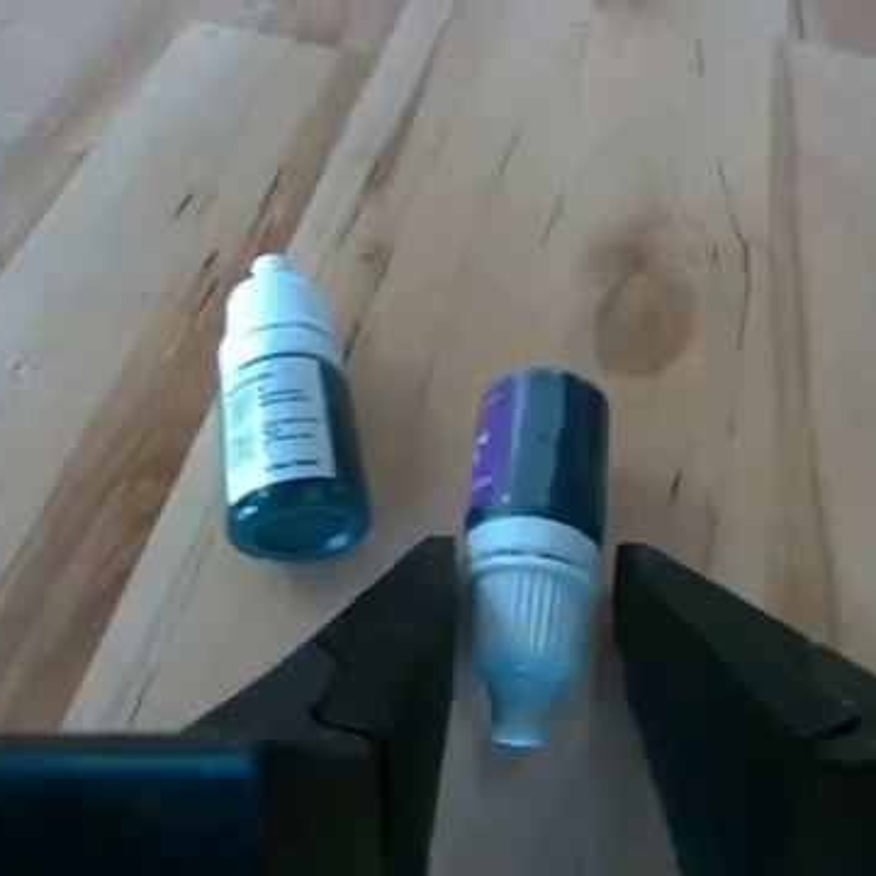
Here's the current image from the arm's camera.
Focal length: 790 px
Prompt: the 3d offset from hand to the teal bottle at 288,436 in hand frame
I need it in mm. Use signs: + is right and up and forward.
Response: [-35, +21, +2]

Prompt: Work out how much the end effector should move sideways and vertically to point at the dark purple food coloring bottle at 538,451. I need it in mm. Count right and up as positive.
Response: [-2, +19]

